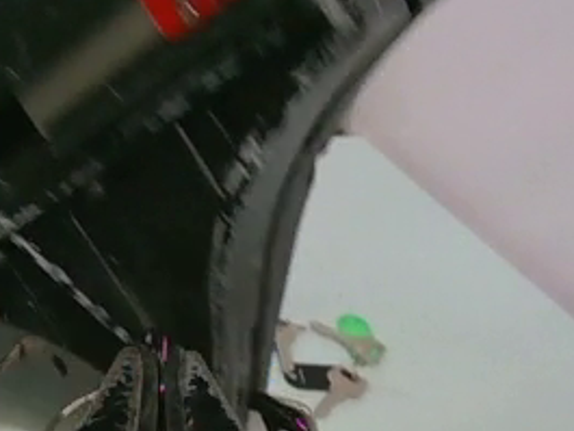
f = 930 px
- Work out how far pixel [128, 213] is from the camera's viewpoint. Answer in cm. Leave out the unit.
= 16.7
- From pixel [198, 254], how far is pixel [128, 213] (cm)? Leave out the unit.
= 1.5
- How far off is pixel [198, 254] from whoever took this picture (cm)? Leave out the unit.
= 16.5
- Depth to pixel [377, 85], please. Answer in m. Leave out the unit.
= 0.903
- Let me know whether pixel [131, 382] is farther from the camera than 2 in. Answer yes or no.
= yes
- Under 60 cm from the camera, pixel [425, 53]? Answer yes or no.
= no
